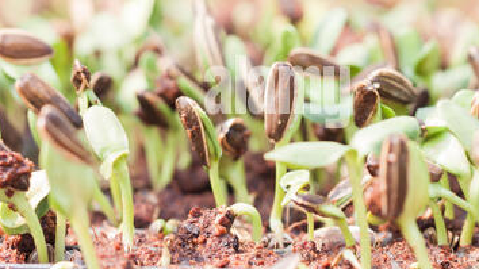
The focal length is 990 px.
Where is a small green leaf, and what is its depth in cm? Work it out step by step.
Position in the image: (309, 153)
Edge pixels: (264, 157), (349, 149)
Apparent span = sqrt((349 - 264)**2 + (157 - 149)**2) = 85 px
Actual span ~ 1.3 cm
Depth = focal length * actual span / apparent span = 990 * 1.3 / 85 = 15.1 cm
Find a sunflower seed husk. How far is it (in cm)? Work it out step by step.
Position in the image: (390, 180)
Edge pixels: (382, 218), (398, 135)
Apparent span = sqrt((398 - 382)**2 + (218 - 135)**2) = 85 px
Actual span ~ 1.2 cm
Depth = focal length * actual span / apparent span = 990 * 1.2 / 85 = 14.0 cm
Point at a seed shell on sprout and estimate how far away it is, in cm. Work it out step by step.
Position in the image: (279, 100)
Edge pixels: (275, 141), (283, 62)
Apparent span = sqrt((283 - 275)**2 + (141 - 62)**2) = 79 px
Actual span ~ 1.4 cm
Depth = focal length * actual span / apparent span = 990 * 1.4 / 79 = 17.5 cm
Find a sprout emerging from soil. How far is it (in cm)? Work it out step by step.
Position in the image: (203, 143)
Edge pixels: (186, 96), (225, 204)
Apparent span = sqrt((225 - 186)**2 + (204 - 96)**2) = 115 px
Actual span ~ 2.1 cm
Depth = focal length * actual span / apparent span = 990 * 2.1 / 115 = 18.1 cm
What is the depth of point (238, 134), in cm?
19.2
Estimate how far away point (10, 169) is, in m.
0.16
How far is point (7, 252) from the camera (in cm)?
17.4
